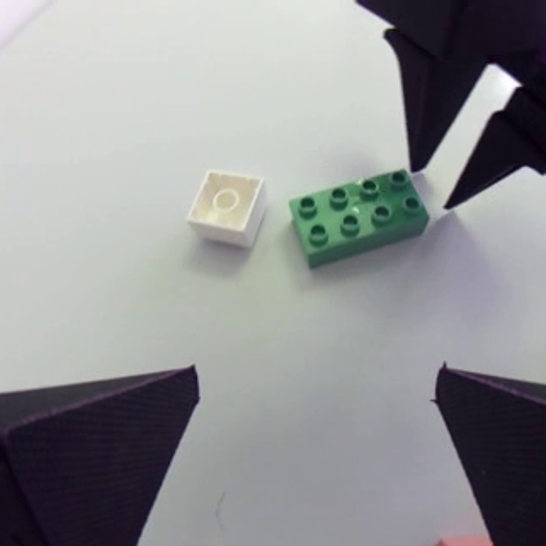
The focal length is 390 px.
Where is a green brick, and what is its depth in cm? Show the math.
Pixel: (363, 216)
Edges: (298, 235), (419, 196)
Span in the image = √((419 − 298)² + (235 − 196)²) = 127 px
Actual span ≈ 6.2 cm
Distance from the camera = focal length × actual span / span in the image = 390 × 6.2 / 127 = 19.0 cm
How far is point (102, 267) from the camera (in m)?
0.199
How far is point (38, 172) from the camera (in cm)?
23.1
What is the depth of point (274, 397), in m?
0.172
